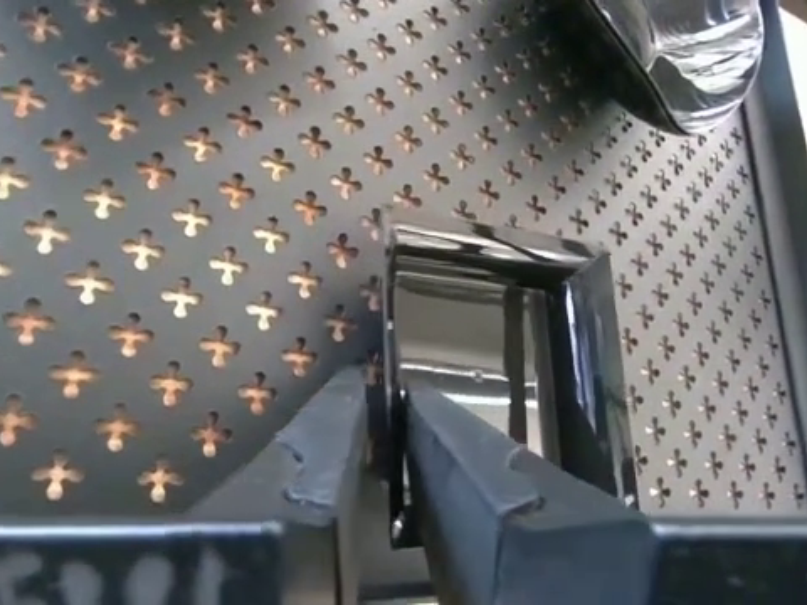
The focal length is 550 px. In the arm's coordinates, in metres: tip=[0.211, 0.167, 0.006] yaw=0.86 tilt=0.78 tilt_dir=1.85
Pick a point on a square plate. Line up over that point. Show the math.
Square plate: at (495, 363)
Where the gripper would land: (371, 404)
Offset right in the image ≈ 0.031 m
Offset up in the image ≈ 0.010 m
Image right, in the arm's axes = (cos(yaw), sin(yaw)) = (cos(0.86), sin(0.86)) = (0.652, 0.758)
Image up, in the arm's axes = (-sin(yaw), cos(yaw)) = (-0.758, 0.652)
Move = offset right × image right + offset up × image up = 0.031 × (0.652, 0.758) + 0.010 × (-0.758, 0.652) = (0.013, 0.030) m
Target = tip + move = (0.211, 0.167) + (0.013, 0.030) = (0.224, 0.197) m
Length of the move = √(0.013² + 0.030²) = 0.033 m
Lined up before moving (within 0.02 m)? 0.033 ≥ 0.02, so no
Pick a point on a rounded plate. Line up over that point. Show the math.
Rounded plate: at (678, 61)
Where the gripper would land: (371, 404)
Offset right in the image ≈ 0.082 m
Offset up in the image ≈ 0.095 m
Image right, in the arm's axes = (cos(yaw), sin(yaw)) = (cos(0.86), sin(0.86)) = (0.652, 0.758)
Image up, in the arm's axes = (-sin(yaw), cos(yaw)) = (-0.758, 0.652)
Move = offset right × image right + offset up × image up = 0.082 × (0.652, 0.758) + 0.095 × (-0.758, 0.652) = (-0.019, 0.124) m
Target = tip + move = (0.211, 0.167) + (-0.019, 0.124) = (0.192, 0.291) m
Length of the move = √((-0.019)² + 0.124²) = 0.125 m
Lined up before moving (within 0.02 m)? 0.125 ≥ 0.02, so no
